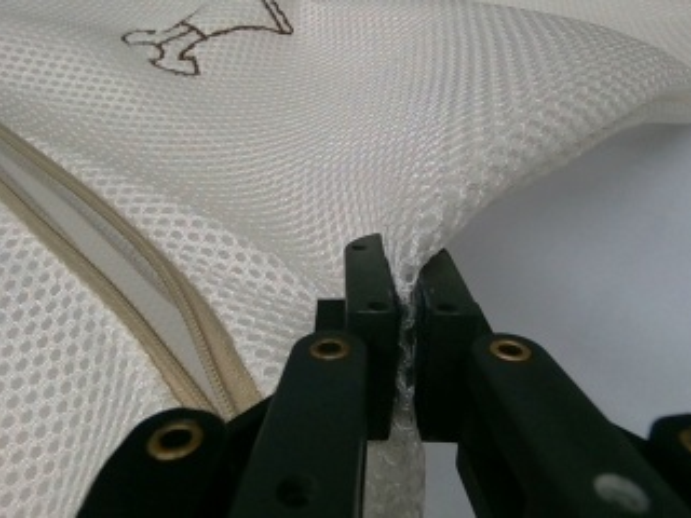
camera-to-zipper @ (111, 281) distance: 141 mm
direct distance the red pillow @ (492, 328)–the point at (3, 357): red pillow not found
